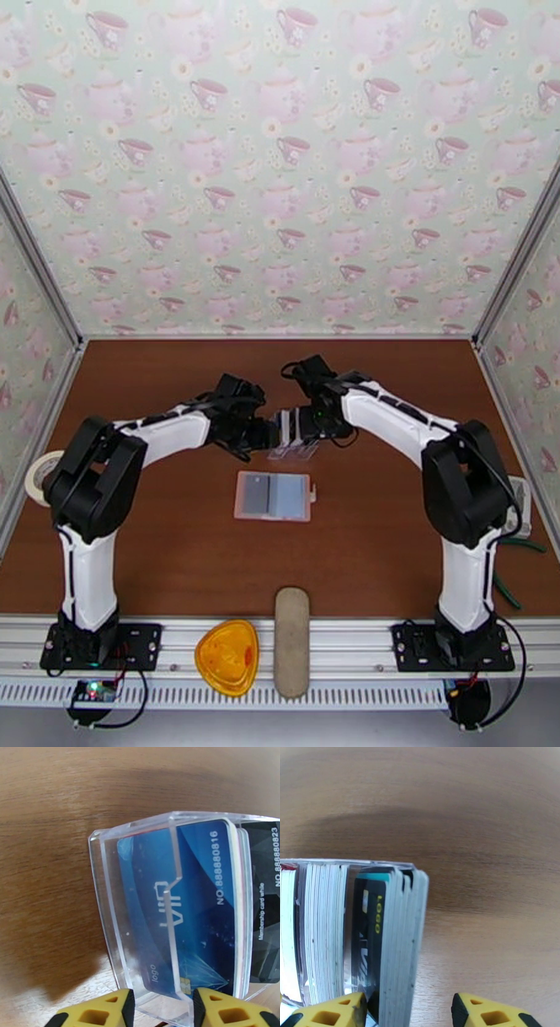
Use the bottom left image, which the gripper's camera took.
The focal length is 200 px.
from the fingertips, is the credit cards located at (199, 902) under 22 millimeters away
No.
